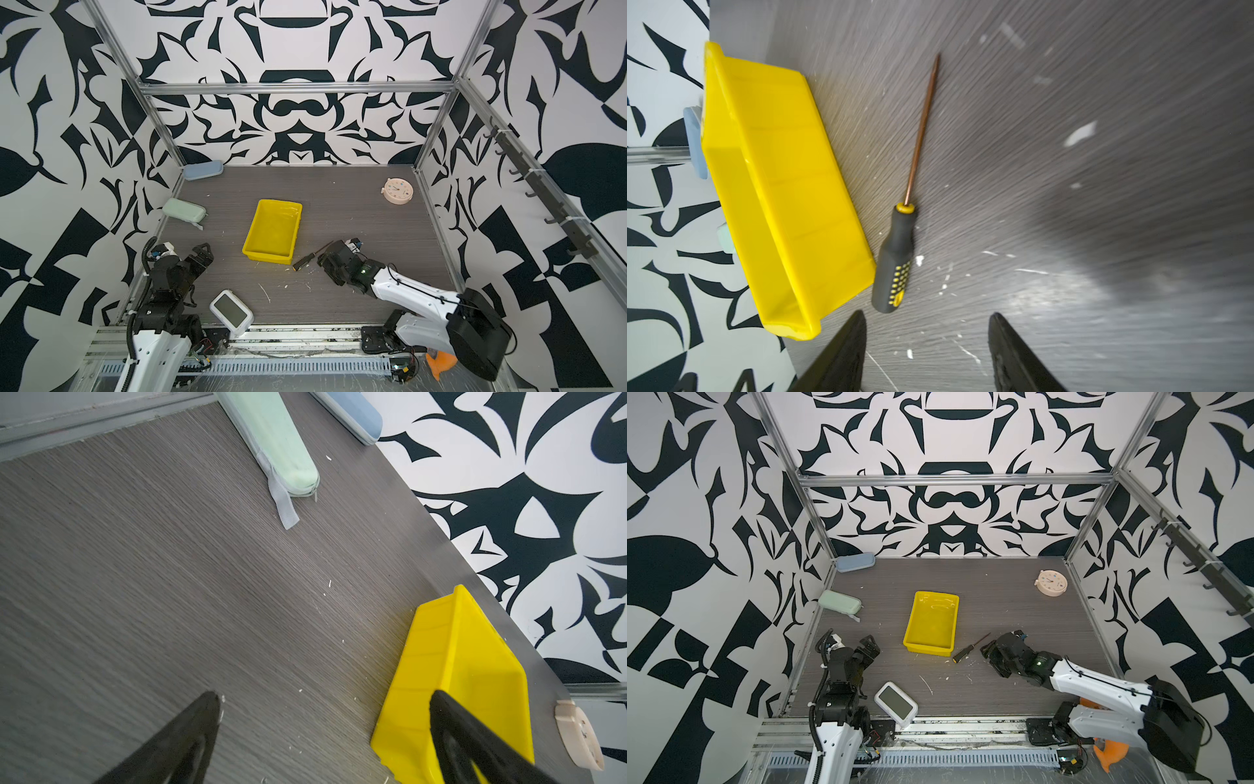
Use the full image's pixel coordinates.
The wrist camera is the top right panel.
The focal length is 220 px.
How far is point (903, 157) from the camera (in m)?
0.170
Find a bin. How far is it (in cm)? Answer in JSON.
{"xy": [779, 170], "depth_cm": 18.8}
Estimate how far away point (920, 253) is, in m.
0.183
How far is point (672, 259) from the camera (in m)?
0.537
